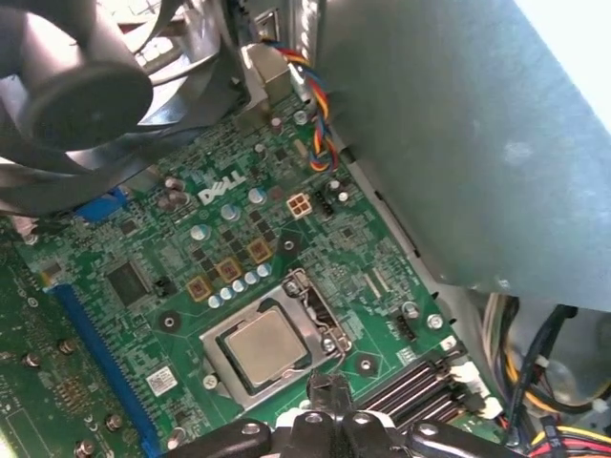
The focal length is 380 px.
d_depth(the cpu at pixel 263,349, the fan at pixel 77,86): 0.100 m
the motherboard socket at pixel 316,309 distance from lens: 0.202 m
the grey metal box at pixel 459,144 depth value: 0.113 m
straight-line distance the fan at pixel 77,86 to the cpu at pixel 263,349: 0.144 m
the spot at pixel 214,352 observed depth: 0.199 m
